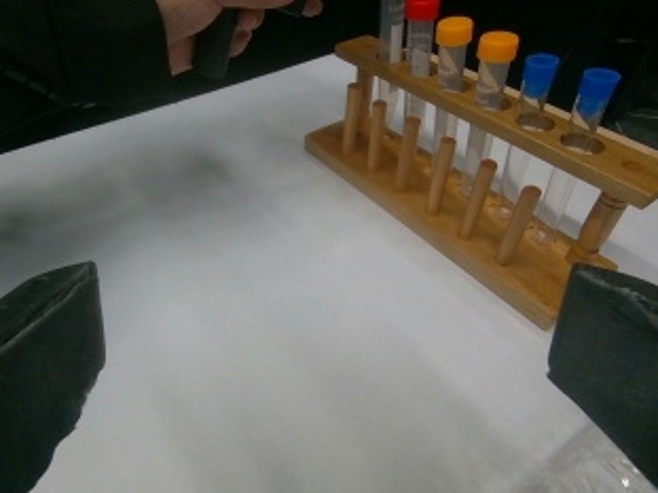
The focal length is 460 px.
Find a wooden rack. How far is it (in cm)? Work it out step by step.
Pixel: (403, 174)
Edge pixels: (337, 47), (601, 242)
Size in the image = √((601 − 337)² + (242 − 47)²) = 328 px
Physical size ≈ 23.0 cm
Distance from the camera = focal length × physical size ÷ size in the image = 460 × 23.0 ÷ 328 = 32.3 cm
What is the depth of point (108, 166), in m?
0.403
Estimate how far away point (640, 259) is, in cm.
30.7
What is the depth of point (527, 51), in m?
1.349
